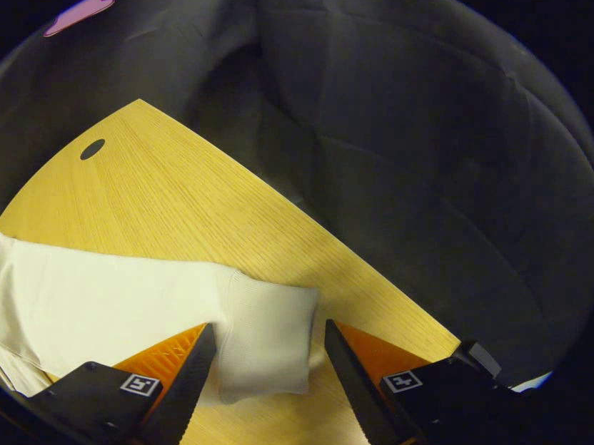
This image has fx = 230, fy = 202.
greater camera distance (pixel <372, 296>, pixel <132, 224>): Pixel <132, 224>
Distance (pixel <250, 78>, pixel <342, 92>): 33 cm
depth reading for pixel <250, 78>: 58 cm
